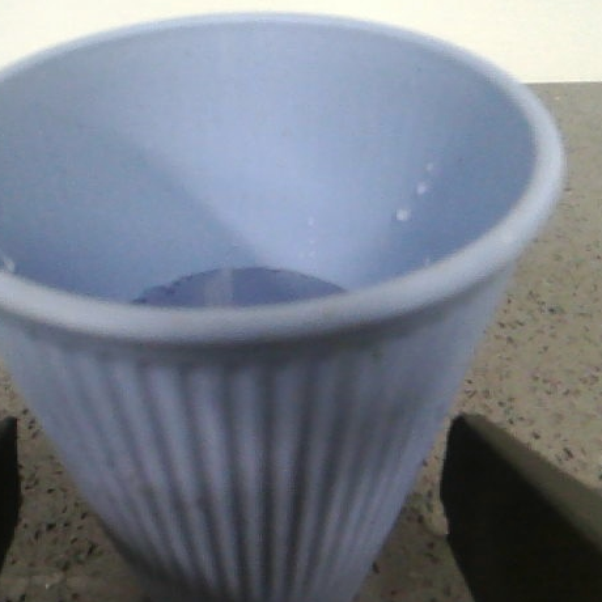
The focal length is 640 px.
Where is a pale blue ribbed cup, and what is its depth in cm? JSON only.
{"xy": [244, 446], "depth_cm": 7.0}
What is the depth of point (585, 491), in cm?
8.2
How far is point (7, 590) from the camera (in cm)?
14.8
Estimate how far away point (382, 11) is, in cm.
32.0
